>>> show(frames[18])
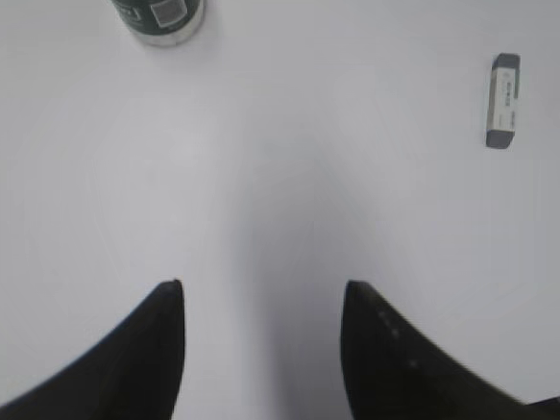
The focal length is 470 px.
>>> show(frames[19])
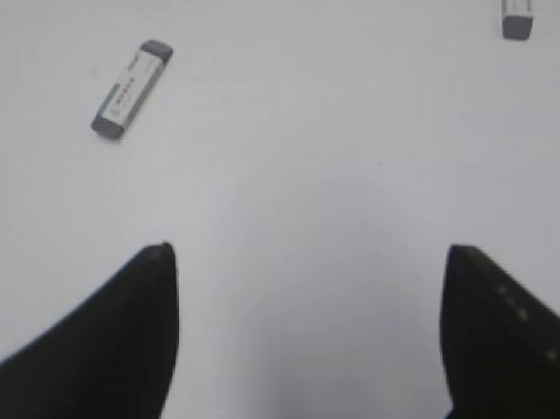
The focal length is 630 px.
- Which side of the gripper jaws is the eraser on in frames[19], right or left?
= left
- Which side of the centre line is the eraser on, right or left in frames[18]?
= right
